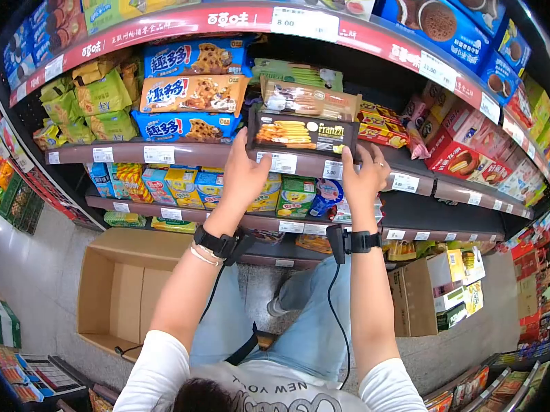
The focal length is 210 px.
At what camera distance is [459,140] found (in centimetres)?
33.3

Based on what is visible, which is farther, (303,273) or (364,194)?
(303,273)

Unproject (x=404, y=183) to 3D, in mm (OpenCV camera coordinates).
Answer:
(301, -51, 427)

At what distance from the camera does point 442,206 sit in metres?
0.723

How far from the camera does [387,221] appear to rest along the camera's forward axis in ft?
2.298

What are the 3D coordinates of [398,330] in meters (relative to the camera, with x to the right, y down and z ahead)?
(0.531, 0.535, 0.684)

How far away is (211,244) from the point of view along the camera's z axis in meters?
0.286

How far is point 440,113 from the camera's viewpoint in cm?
38.4

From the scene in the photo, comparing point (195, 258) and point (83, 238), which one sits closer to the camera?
point (195, 258)

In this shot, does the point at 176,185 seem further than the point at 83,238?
No

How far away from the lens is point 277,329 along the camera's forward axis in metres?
0.823

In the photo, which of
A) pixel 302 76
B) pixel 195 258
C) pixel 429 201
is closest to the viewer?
pixel 195 258

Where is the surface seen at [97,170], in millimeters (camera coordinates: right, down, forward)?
(-599, -120, 523)

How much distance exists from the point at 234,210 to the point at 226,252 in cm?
6.2

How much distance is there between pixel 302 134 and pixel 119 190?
63.4 centimetres

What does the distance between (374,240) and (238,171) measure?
9.50 inches

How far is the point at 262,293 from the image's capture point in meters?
0.909

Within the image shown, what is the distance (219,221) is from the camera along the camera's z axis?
0.291 m

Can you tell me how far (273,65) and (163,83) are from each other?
0.220 m

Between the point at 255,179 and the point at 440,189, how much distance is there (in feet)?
1.572

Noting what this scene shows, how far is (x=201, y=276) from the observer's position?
278 millimetres

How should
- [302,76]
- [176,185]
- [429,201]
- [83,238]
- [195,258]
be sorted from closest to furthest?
[195,258] → [302,76] → [176,185] → [429,201] → [83,238]

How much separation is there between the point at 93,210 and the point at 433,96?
1.368 metres
